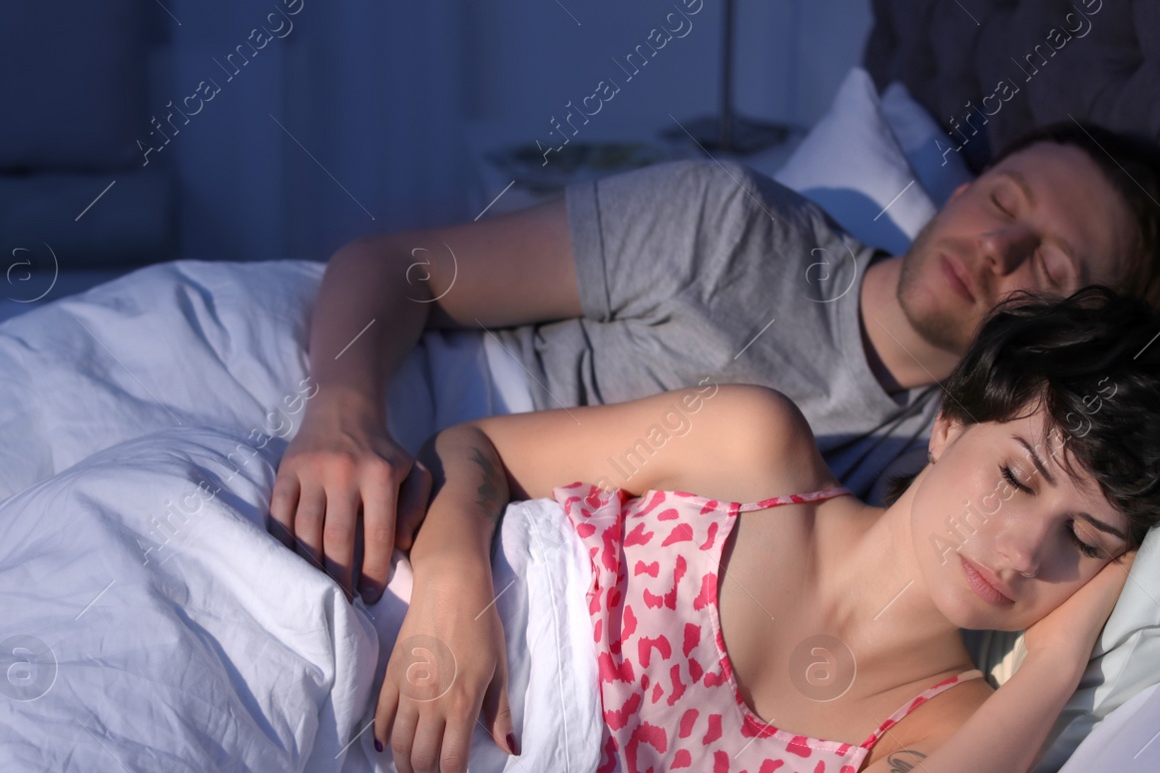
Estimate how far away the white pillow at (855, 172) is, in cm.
165.4
